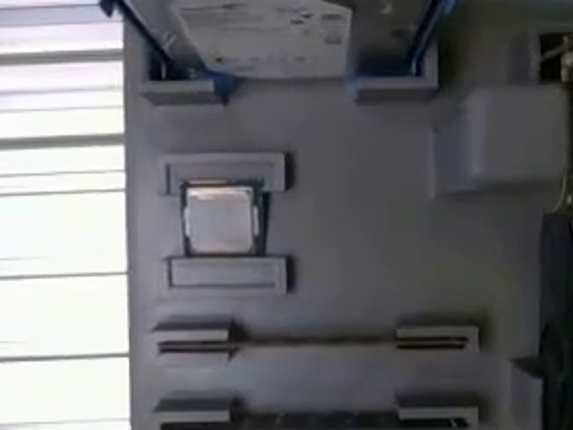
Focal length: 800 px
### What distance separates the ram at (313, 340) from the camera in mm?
~363mm

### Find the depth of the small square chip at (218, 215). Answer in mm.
~361mm

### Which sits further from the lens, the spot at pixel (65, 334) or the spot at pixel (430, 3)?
the spot at pixel (65, 334)

